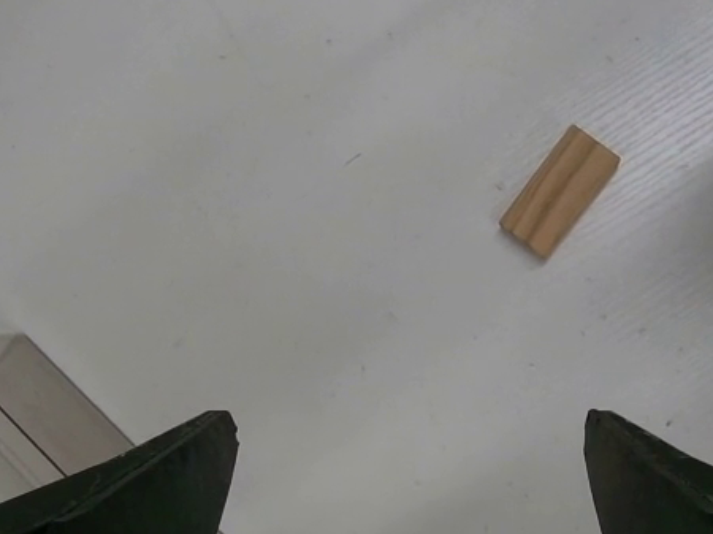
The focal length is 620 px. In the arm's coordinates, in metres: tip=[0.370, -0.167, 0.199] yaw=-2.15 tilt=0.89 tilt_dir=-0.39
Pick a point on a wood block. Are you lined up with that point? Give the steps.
Wood block: pixel (574, 173)
Going straight down, the gripper lands at: (496, 379)
Gap right in the image ≈ 0.041 m
Gap up in the image ≈ 0.102 m
Image right, in the arm's axes = (cos(yaw), sin(yaw)) = (cos(-2.15), sin(-2.15)) = (-0.547, -0.837)
Image up, in the arm's axes = (-sin(yaw), cos(yaw)) = (0.837, -0.547)
Move = gap right × image right + gap up × image up = 0.041 × (-0.547, -0.837) + 0.102 × (0.837, -0.547) = (0.063, -0.090) m
New position = tip + move = (0.370, -0.167) + (0.063, -0.090) = (0.433, -0.257) m
Distance to move = √(0.063² + (-0.090)²) = 0.110 m
Lined up (within 0.02 m)? 0.110 ≥ 0.02, so no
